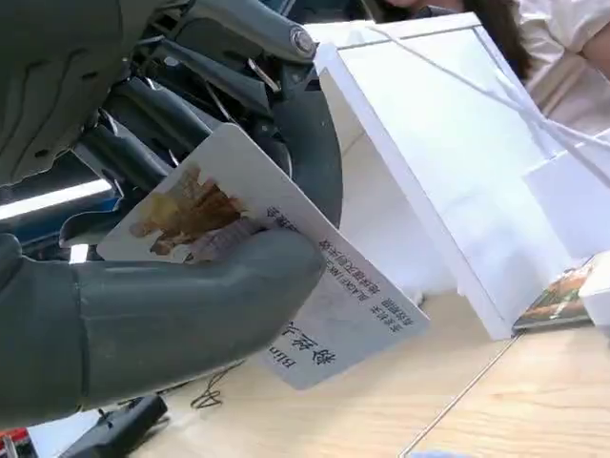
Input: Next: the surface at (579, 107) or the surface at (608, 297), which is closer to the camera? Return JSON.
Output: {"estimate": "surface at (608, 297)"}
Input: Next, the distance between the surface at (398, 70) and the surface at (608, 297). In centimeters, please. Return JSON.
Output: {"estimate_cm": 20.6}
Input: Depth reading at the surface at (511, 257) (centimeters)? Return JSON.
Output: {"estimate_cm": 28.9}
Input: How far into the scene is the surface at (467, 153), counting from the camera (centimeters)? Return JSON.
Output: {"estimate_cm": 31.1}
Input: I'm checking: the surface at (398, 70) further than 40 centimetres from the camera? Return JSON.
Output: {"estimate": false}
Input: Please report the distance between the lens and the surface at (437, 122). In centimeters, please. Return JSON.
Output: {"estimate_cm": 30.8}
